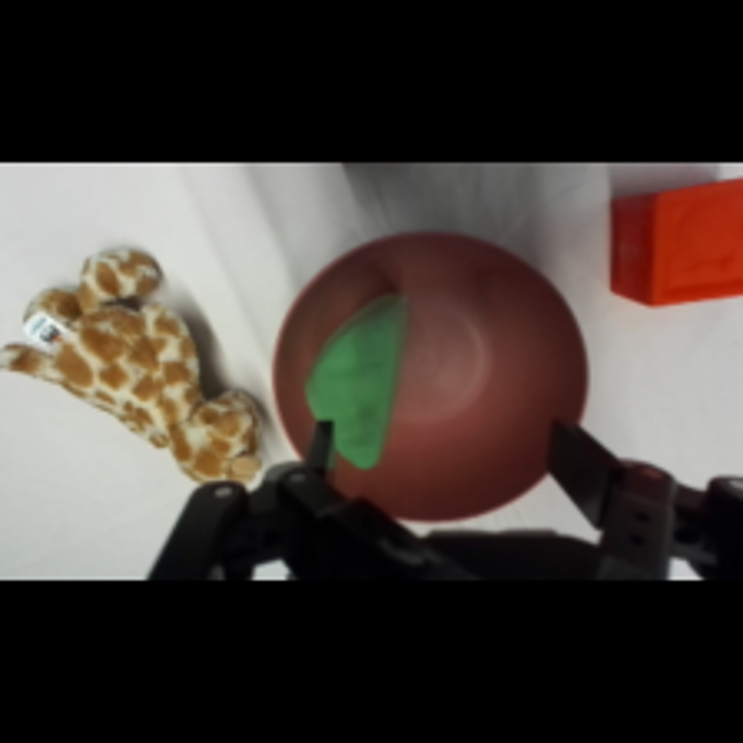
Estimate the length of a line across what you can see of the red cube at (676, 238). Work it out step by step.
Real size ≈ 5.4 cm
Edge pixels: (676, 190), (676, 303)
Size in the image = 303 - 190 = 113 px
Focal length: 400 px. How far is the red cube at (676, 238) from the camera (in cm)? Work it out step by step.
Distance = focal length × real size / size in the image = 400 × 5.4 / 113 = 19.1 cm
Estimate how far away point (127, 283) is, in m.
0.27
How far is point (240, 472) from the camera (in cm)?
27.4
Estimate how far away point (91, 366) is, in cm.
25.5
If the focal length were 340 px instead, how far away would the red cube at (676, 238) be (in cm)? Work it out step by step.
Distance = focal length × real size / size in the image = 340 × 5.4 / 113 = 16.2 cm
